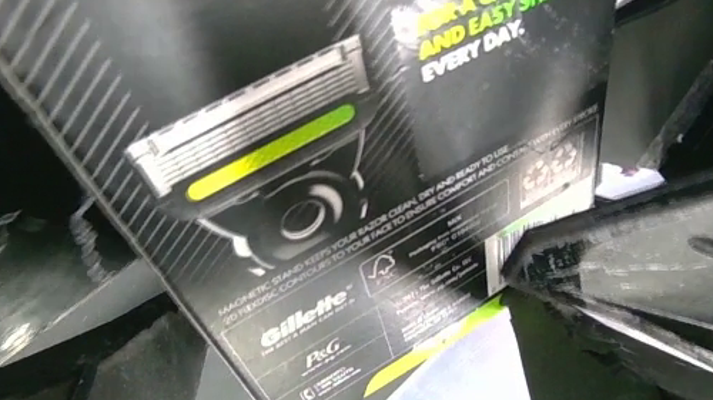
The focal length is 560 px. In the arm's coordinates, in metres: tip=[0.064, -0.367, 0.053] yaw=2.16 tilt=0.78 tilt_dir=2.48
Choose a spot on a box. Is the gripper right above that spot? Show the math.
Box: pixel (320, 87)
Where the gripper would land: (367, 296)
Gap right in the picture ≈ -0.026 m
Gap up in the picture ≈ 0.073 m
Picture right, in the arm's axes = (cos(yaw), sin(yaw)) = (cos(2.16), sin(2.16)) = (-0.556, 0.831)
Picture up, in the arm's axes = (-sin(yaw), cos(yaw)) = (-0.831, -0.556)
Move = gap right × picture right + gap up × picture up = -0.026 × (-0.556, 0.831) + 0.073 × (-0.831, -0.556) = (-0.046, -0.062) m
New position = tip + move = (0.064, -0.367) + (-0.046, -0.062) = (0.018, -0.429) m
Length of the move = √((-0.046)² + (-0.062)²) = 0.077 m
Lined up (within 0.02 m)? 0.077 ≥ 0.02, so no
